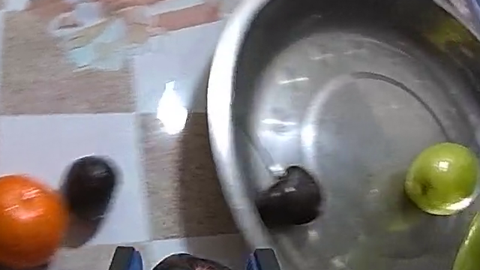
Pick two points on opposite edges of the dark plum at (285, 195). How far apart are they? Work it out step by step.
Actual size ≈ 2.5 cm
Opposite edges: (275, 180), (305, 223)
Size in the image = sqrt((305 - 275)^2 + (223 - 180)^2) = 52 px
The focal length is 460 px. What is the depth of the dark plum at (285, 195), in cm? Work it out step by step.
Depth = focal length * actual size / size in the image = 460 * 2.5 / 52 = 22.1 cm
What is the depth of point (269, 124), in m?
0.234
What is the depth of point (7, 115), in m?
0.203
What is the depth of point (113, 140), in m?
0.212
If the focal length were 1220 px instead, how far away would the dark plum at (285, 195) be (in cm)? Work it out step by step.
Depth = focal length * actual size / size in the image = 1220 * 2.5 / 52 = 58.7 cm
